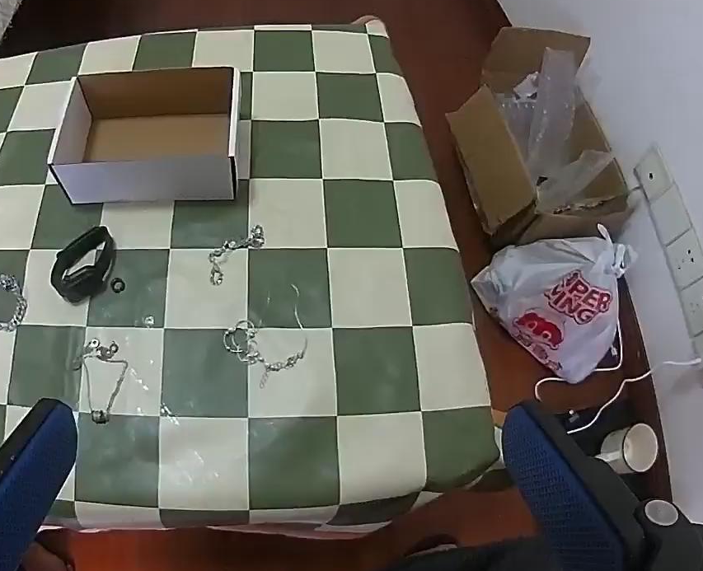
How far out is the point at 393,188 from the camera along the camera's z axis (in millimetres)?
520

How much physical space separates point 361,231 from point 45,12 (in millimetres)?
1321

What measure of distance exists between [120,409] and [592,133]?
99.3cm

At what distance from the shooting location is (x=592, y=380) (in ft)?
3.011

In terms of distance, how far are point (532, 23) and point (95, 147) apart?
44.48 inches

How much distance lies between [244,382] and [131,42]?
0.457 m

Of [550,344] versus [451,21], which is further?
[451,21]

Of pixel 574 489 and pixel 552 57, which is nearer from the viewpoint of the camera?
pixel 574 489

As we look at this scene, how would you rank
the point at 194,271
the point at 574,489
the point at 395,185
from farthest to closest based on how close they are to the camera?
the point at 395,185 > the point at 194,271 > the point at 574,489

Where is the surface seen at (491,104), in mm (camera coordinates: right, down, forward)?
(282, -349, 928)

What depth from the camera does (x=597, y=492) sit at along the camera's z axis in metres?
0.077

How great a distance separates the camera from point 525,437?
10.1 cm

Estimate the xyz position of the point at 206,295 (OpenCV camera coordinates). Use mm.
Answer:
(-130, 10, 445)

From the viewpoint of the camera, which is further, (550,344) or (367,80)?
(550,344)

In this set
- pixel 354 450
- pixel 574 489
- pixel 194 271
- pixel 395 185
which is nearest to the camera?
pixel 574 489

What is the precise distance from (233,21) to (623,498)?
4.562ft

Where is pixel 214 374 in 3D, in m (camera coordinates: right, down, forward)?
(-0.115, 0.077, 0.419)

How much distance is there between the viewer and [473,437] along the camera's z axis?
43.2cm

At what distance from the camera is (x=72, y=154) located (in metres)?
0.446

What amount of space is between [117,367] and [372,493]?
0.802 feet

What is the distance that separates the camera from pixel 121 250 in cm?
44.7

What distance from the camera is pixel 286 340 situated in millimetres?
441

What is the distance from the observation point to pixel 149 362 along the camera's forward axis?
413 mm
